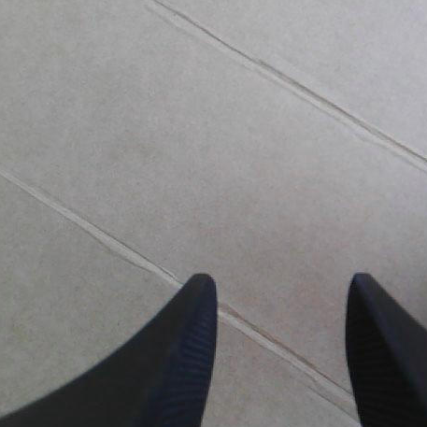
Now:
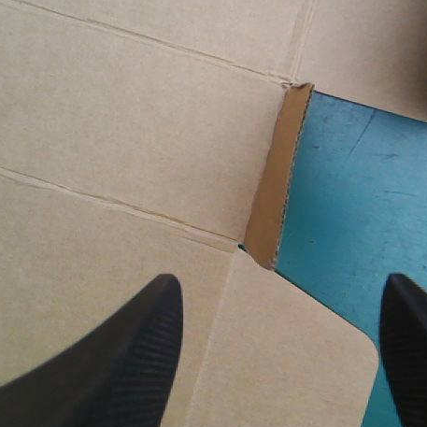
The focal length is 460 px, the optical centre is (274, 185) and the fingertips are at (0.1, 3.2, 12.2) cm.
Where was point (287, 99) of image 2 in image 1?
out of view
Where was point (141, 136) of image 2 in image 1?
[289, 236]
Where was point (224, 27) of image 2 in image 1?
out of view
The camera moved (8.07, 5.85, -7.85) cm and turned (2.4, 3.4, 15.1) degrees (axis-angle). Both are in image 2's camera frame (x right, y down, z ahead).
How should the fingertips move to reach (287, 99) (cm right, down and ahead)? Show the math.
Same point in image 1: out of view, so can't triangulate
Estimated depth ≈ 26.3 cm
Right of the camera = (x − centre x) × depth ÷ focal length = (287 − 274) × 26.3 ÷ 460 = 0.7 cm
Down from the camera = (y − centre y) × depth ÷ focal length = (99 − 185) × 26.3 ÷ 460 = -4.9 cm
From the fingertips = (right, down, depth) − fingertips = (0.7, -4.9, 26.3) − (0.1, 3.2, 12.2) = (0.6, -8.1, 14.1) cm
Is that point where the fingertips would close? no
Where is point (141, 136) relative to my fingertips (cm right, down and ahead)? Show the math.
Same point in image 1: (289, 236)
Lens distortion: small
With the camera's turn undone = (289, 236) rotated by (-2.4, -3.4, -15.1) degrees = (277, 253)
Disparity in x = 277 − 141 = 136 px
Pixels from centre = 277 − 274 = 3 px
Depth = (focal length × move right − pixels from centre × move ahead) ÷ disparity = (460 × 8.07 − 3 × (-7.85)) ÷ 136 = (3712.2 − (-23.55)) ÷ 136 = 3735.75 ÷ 136 = 27.5 cm
Right of the camera = (x − centre x) × depth ÷ focal length = (141 − 274) × 27.5 ÷ 460 = -8.0 cm
Down from the camera = (y − centre y) × depth ÷ focal length = (136 − 185) × 27.5 ÷ 460 = -2.9 cm
From the fingertips = (right, down, depth) − fingertips = (-8.0, -2.9, 27.5) − (0.1, 3.2, 12.2) = (-8.1, -6.1, 15.3) cm
Is that point where the fingertips would close? no
